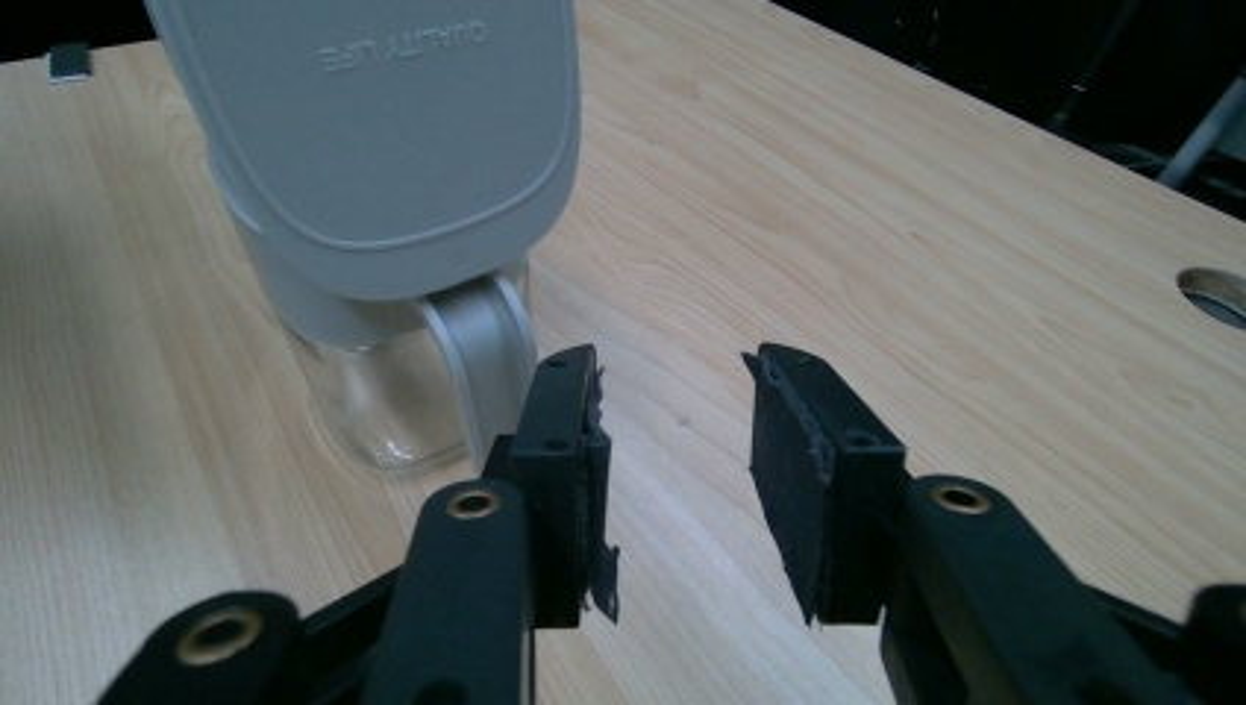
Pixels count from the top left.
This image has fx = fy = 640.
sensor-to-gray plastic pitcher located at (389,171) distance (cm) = 13.1
